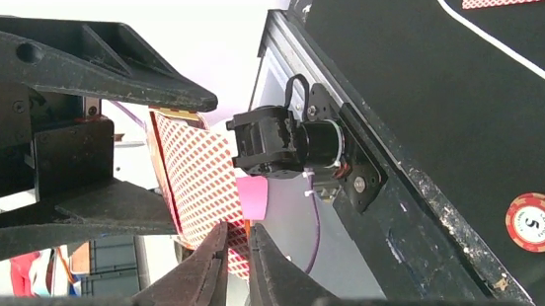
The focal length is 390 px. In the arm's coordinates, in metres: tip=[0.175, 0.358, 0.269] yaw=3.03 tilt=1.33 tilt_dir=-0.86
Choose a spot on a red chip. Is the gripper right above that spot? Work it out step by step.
Red chip: at (532, 212)
Spot straight below the gripper: (238, 231)
Error right in the image ≈ -0.054 m (as if seen from straight overhead; perspective puts the point's pixel right of the landing spot)
Error up in the image ≈ -0.021 m (as if seen from straight overhead; perspective puts the point's pixel above the landing spot)
Image right, in the arm's axes = (cos(yaw), sin(yaw)) = (cos(3.03), sin(3.03)) = (-0.994, 0.111)
Image up, in the arm's axes = (-sin(yaw), cos(yaw)) = (-0.111, -0.994)
Move = error right × image right + error up × image up = -0.054 × (-0.994, 0.111) + (-0.021) × (-0.111, -0.994) = (0.056, 0.015) m
Goal = tip + move = (0.175, 0.358) + (0.056, 0.015) = (0.231, 0.373) m
Distance to move = √(0.056² + 0.015²) = 0.058 m
Lined up (within 0.02 m)? 0.058 ≥ 0.02, so no
